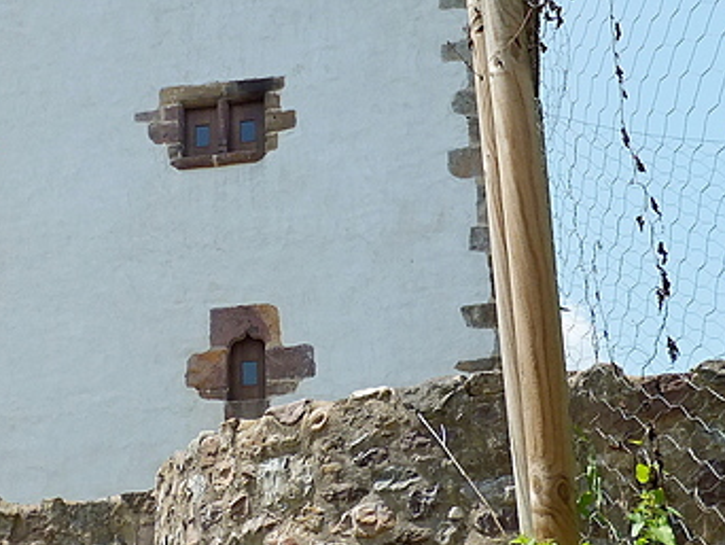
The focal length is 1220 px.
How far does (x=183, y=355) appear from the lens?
29.2 ft

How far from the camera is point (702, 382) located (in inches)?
145

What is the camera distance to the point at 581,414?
3.64 metres

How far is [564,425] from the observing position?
2.41 meters

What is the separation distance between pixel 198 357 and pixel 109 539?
3.20 m

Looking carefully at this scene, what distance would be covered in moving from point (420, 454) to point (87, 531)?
2.61 m

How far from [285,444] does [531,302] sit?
1.82 m

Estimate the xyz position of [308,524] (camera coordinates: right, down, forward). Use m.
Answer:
(-0.18, 0.81, 3.93)

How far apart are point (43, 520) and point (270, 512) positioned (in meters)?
2.18

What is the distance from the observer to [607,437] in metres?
3.64

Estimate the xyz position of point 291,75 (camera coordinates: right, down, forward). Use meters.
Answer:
(-0.56, -1.54, 9.56)

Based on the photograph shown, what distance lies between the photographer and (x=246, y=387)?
881 centimetres

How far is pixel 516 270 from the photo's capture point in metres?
2.47

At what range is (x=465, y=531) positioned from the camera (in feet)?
12.0

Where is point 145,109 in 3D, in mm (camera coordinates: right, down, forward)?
(-1748, -1317, 9680)

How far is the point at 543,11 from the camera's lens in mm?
3280

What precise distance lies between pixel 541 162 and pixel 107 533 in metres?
3.88
